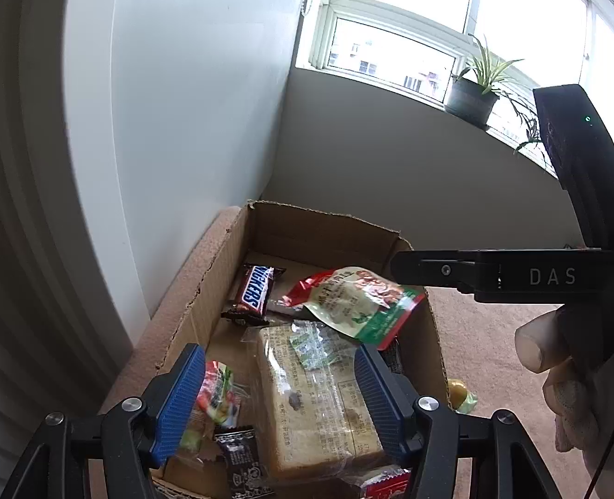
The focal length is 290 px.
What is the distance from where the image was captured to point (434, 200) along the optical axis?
2.488 feet

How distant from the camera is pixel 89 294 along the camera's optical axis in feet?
0.488

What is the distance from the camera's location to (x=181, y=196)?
24.3 centimetres

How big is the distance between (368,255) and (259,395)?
0.188 metres

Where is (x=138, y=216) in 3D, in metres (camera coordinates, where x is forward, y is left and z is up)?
(0.175, 0.118, 0.026)

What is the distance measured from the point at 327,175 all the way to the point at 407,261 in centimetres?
64.6

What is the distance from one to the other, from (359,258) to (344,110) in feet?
1.665

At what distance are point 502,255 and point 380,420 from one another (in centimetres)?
8.0

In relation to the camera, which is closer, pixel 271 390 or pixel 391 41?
pixel 271 390

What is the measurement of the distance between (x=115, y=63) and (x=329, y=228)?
9.28 inches

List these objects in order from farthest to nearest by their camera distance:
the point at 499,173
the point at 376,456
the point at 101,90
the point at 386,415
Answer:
the point at 499,173 > the point at 376,456 > the point at 101,90 > the point at 386,415

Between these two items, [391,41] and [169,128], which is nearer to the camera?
[169,128]

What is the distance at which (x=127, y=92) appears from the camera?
4.82 inches

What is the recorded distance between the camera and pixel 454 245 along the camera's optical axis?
2.724 ft

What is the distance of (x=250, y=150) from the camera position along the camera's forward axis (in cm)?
46.7

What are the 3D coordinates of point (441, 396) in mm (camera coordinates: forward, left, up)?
(148, -88, -90)

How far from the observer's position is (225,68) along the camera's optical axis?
10.05 inches

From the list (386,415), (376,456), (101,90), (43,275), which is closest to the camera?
(386,415)

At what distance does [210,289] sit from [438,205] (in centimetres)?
75.0

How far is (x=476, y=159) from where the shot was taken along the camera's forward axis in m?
0.670

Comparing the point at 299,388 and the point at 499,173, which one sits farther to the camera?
the point at 499,173

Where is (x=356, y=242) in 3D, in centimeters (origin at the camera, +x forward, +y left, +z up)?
(29.2, -5.1, 0.8)

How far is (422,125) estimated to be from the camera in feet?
2.129
